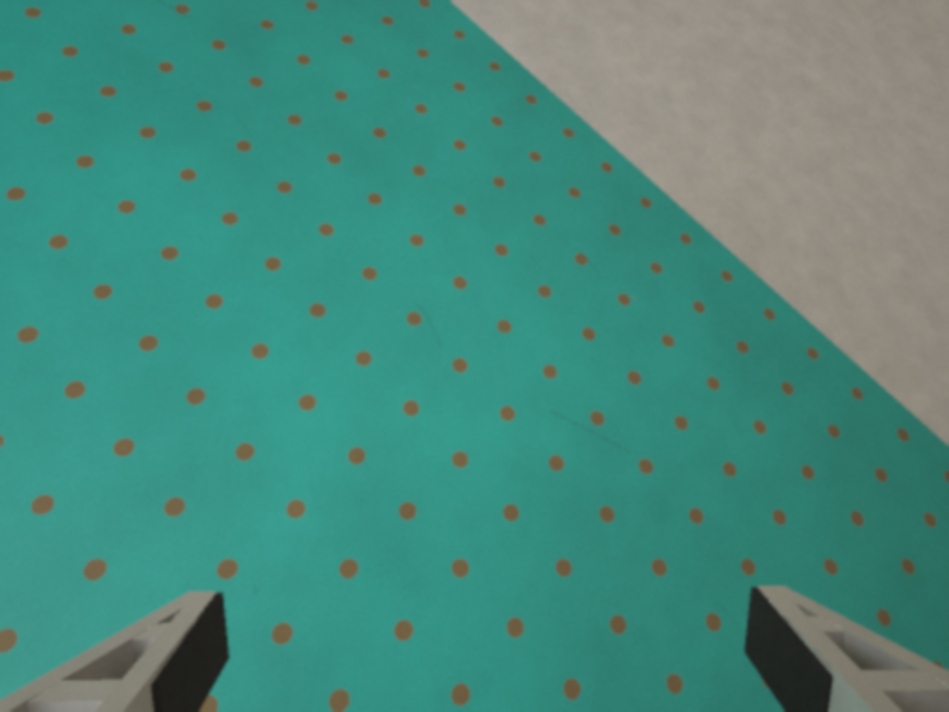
How far must the end effector move forward until its tips are level with point column 638, row 240? Measure in centimeters. Roughly is fine. Don't use digits. nineteen centimetres
Would the hand remain short of point column 419, row 219 following a 9 centimetres forward move along its axis? yes
How far ahead of your fingertips is point column 688, row 310, counting only the way the gripper faces? Measure in centimeters. Roughly is fine. Don't use digits. seventeen centimetres
What move in the plane normal to the approach direction makes the tool tip face point column 638, row 240 head-on? Measure in centimeters. Roughly is fine. Don't use digits. right eight centimetres / up six centimetres
Should you shift left or right to be lined up with point column 419, row 219? left
I need to center on point column 688, row 310. Shift left or right? right
